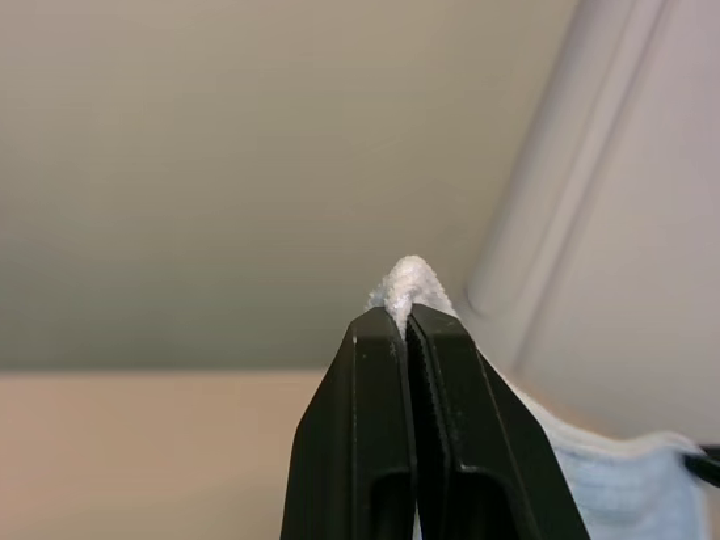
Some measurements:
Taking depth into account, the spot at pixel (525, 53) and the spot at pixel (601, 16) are 13 cm apart.
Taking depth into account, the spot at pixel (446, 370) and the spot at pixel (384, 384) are 1 cm apart.
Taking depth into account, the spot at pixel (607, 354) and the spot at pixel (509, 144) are 39 cm apart.
